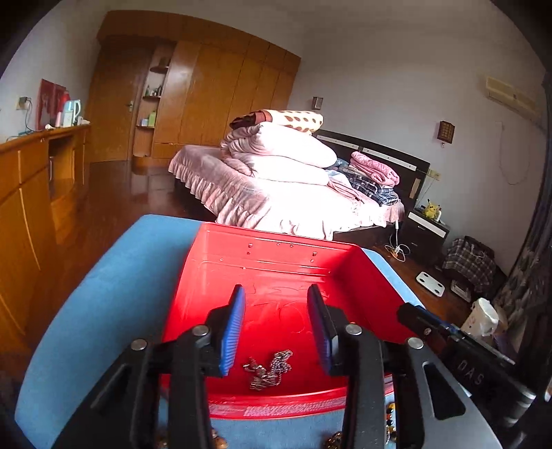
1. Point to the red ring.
can't see any red ring
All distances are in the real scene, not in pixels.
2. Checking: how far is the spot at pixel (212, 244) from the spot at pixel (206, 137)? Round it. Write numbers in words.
three hundred thirty centimetres
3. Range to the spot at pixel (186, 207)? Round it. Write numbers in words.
one hundred eighty-one centimetres
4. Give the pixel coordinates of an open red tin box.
(269, 262)
